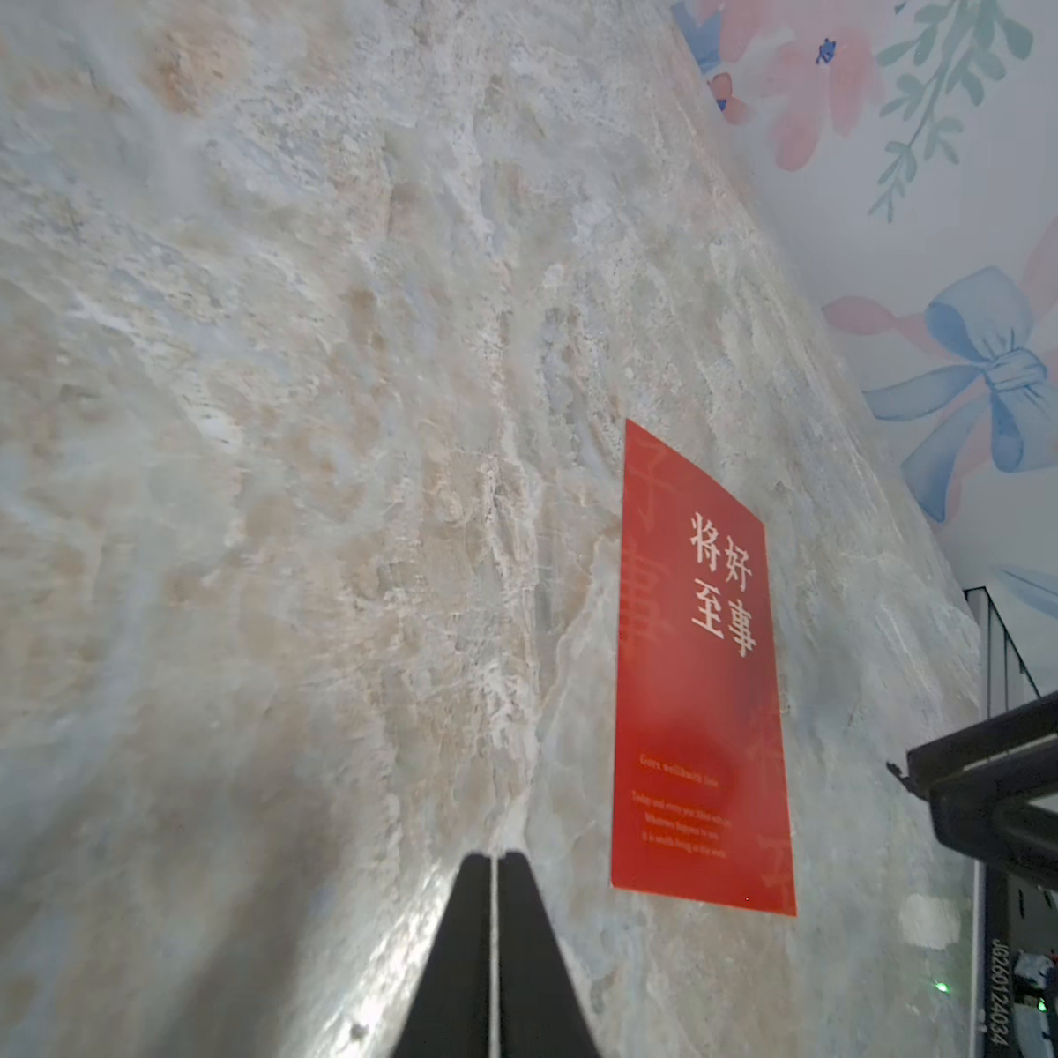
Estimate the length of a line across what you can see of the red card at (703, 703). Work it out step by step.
Physical span ≈ 14.4 cm
Opposite edges: (703, 473), (703, 900)
Span in pixels = 900 − 473 = 427 px
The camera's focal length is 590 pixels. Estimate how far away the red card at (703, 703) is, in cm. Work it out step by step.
Distance from the camera = focal length × physical span ÷ span in pixels = 590 × 14.4 ÷ 427 = 19.9 cm
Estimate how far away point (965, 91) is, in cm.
36.2
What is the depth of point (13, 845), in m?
0.086
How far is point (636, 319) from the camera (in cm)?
24.6
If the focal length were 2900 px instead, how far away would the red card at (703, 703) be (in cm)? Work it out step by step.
Distance from the camera = focal length × physical span ÷ span in pixels = 2900 × 14.4 ÷ 427 = 97.8 cm
